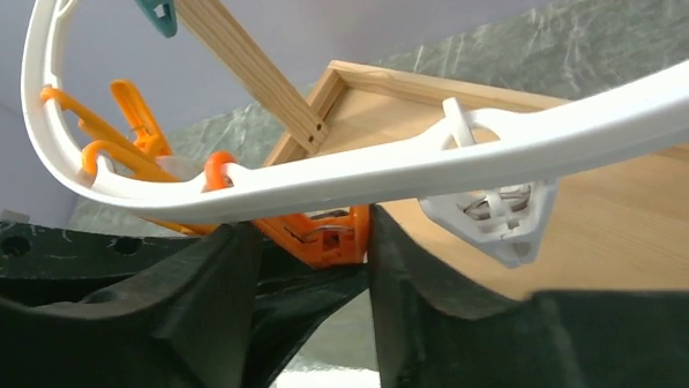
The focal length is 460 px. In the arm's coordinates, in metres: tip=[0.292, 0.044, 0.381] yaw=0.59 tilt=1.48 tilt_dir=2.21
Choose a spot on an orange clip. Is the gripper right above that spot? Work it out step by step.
Orange clip: pixel (326, 241)
Going straight down, the gripper lands at: (312, 215)
Error right in the image ≈ -0.001 m
Error up in the image ≈ -0.005 m
Image right, in the arm's axes = (cos(yaw), sin(yaw)) = (cos(0.59), sin(0.59)) = (0.831, 0.556)
Image up, in the arm's axes = (-sin(yaw), cos(yaw)) = (-0.556, 0.831)
Move = error right × image right + error up × image up = -0.001 × (0.831, 0.556) + (-0.005) × (-0.556, 0.831) = (0.002, -0.005) m
Target = tip + move = (0.292, 0.044) + (0.002, -0.005) = (0.294, 0.039) m
Distance to move = √(0.002² + (-0.005)²) = 0.005 m
Lined up (within 0.02 m)? 0.005 < 0.02, so yes
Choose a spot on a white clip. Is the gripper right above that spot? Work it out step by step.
White clip: pixel (502, 222)
Going straight down, the gripper lands at: (312, 215)
Error right in the image ≈ 0.056 m
Error up in the image ≈ -0.011 m
Image right, in the arm's axes = (cos(yaw), sin(yaw)) = (cos(0.59), sin(0.59)) = (0.831, 0.556)
Image up, in the arm's axes = (-sin(yaw), cos(yaw)) = (-0.556, 0.831)
Move = error right × image right + error up × image up = 0.056 × (0.831, 0.556) + (-0.011) × (-0.556, 0.831) = (0.053, 0.022) m
Target = tip + move = (0.292, 0.044) + (0.053, 0.022) = (0.345, 0.066) m
Distance to move = √(0.053² + 0.022²) = 0.057 m
Lined up (within 0.02 m)? 0.057 ≥ 0.02, so no
